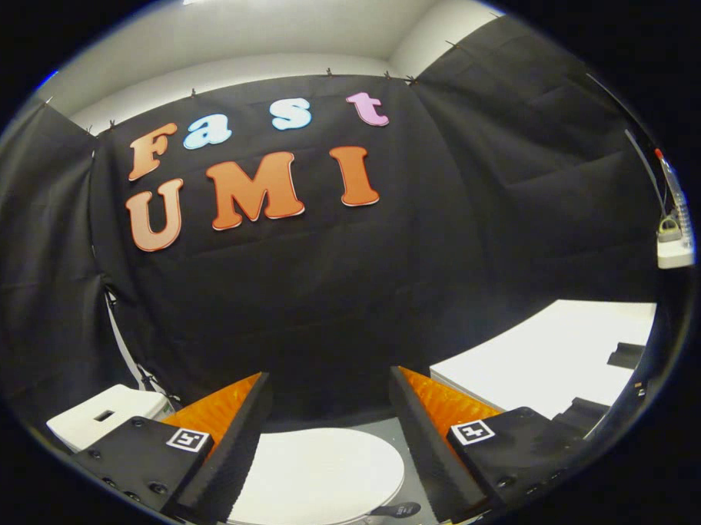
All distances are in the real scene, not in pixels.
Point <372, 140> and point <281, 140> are 42.5cm apart.
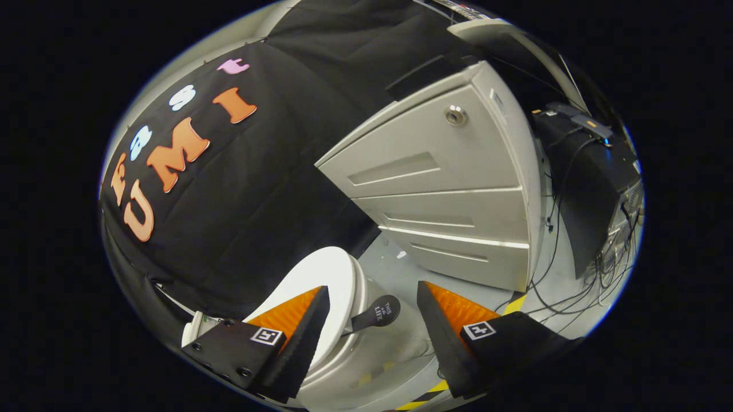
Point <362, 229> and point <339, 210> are 22.7cm apart.
